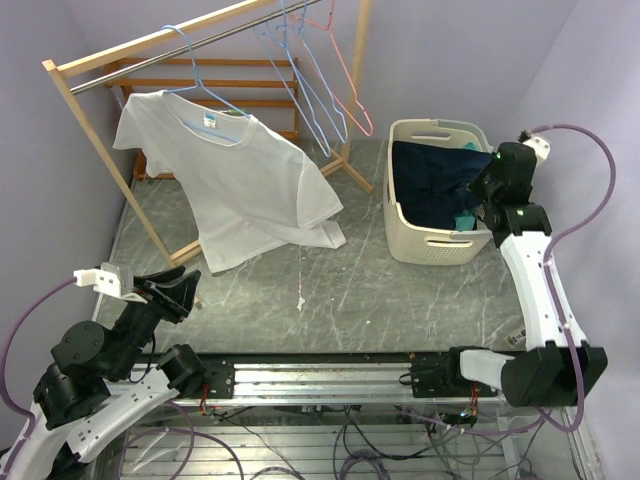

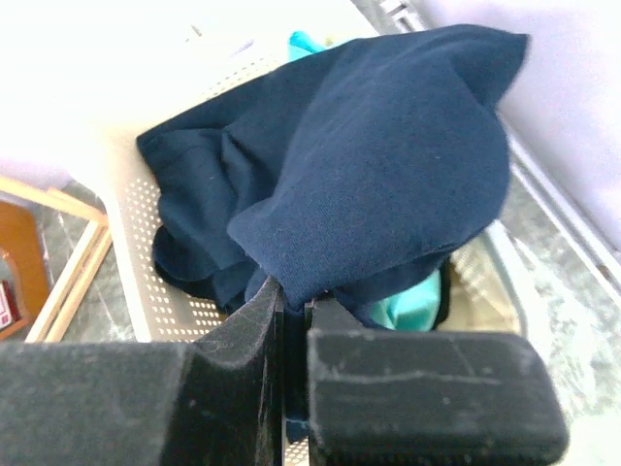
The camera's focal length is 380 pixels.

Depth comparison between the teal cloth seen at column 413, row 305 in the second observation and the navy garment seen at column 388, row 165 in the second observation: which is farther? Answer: teal cloth
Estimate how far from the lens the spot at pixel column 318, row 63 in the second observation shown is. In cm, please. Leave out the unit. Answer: 29.9
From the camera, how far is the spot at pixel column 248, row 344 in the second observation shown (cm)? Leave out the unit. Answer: 7.6
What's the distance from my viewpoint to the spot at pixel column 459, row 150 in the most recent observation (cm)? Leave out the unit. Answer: 14.8
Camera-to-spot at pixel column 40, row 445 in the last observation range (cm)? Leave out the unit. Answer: 2.8
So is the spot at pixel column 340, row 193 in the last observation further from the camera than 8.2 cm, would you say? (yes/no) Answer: Yes
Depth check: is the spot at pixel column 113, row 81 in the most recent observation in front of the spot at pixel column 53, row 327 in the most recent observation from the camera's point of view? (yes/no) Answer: Yes
